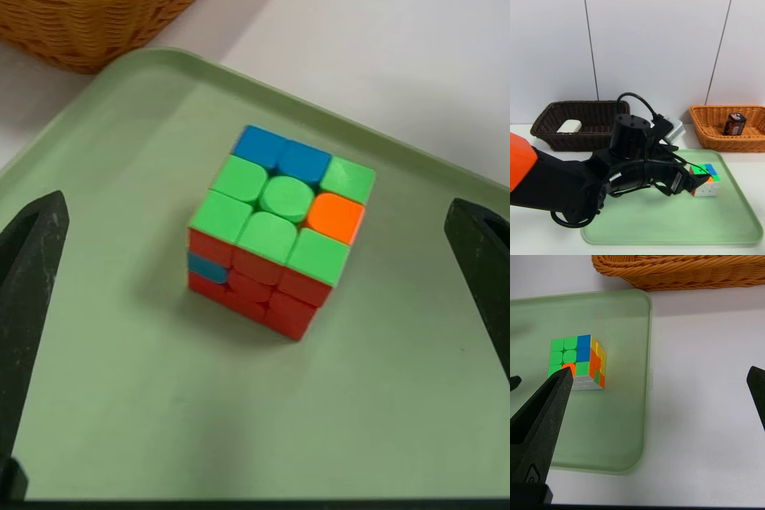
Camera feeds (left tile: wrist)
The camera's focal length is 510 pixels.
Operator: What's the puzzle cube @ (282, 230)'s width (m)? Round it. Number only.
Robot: 0.05
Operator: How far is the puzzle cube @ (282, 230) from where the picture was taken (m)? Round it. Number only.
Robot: 0.18
